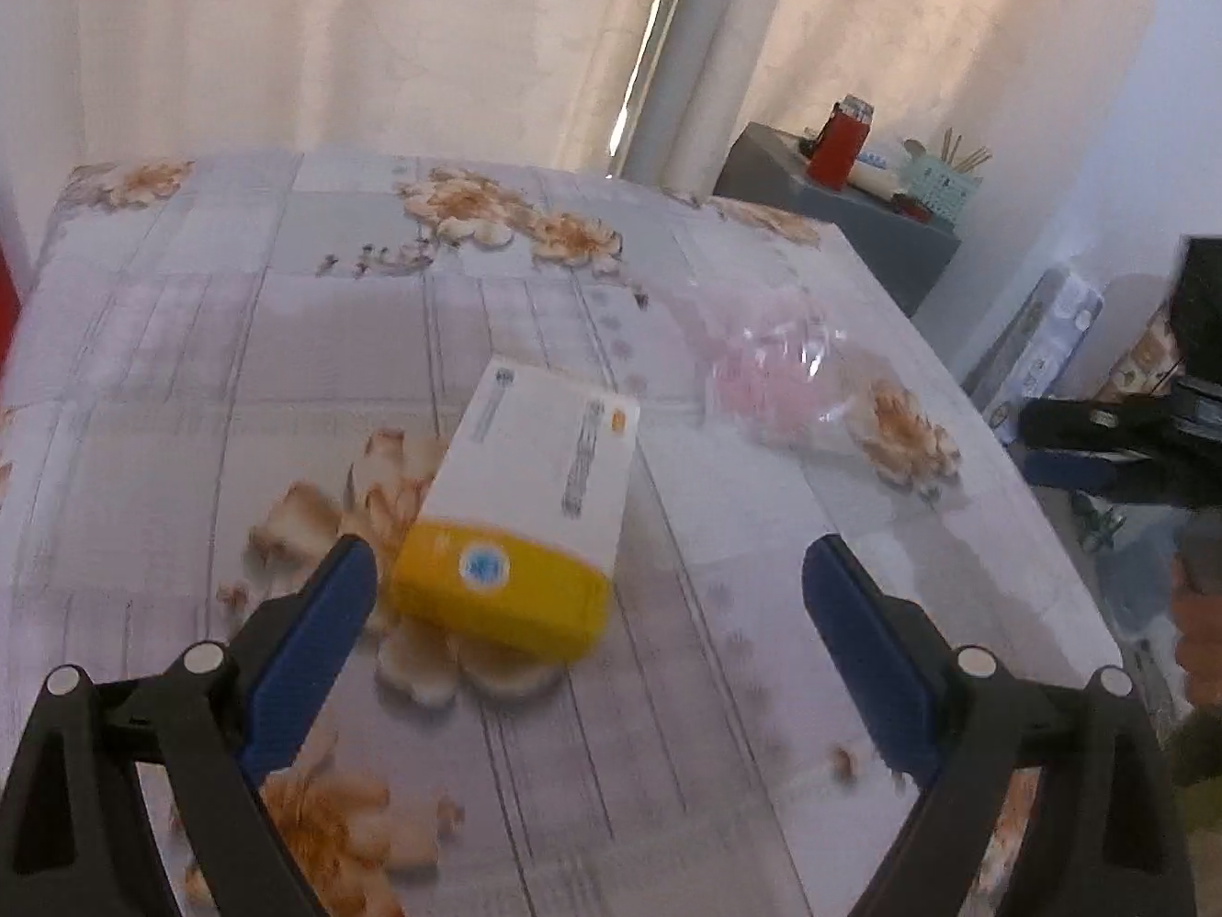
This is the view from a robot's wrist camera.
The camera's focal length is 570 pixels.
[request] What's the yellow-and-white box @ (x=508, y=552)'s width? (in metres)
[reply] 0.068 m
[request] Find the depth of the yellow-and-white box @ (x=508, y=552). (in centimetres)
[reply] 18.1 cm
